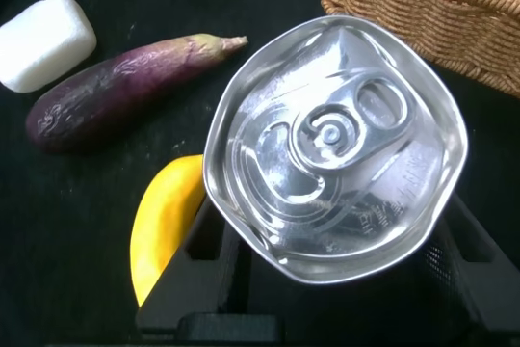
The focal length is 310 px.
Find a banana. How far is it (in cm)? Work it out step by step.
Pixel: (172, 199)
Edge pixels: (132, 280), (194, 155)
Span in pixels = √((194 - 132)² + (280 - 155)²) = 140 px
Actual span ≈ 8.5 cm
Distance from the camera = focal length · actual span / span in pixels = 310 · 8.5 / 140 = 18.8 cm
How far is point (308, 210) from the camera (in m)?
0.089
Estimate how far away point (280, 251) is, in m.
0.090
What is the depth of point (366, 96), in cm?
9.4
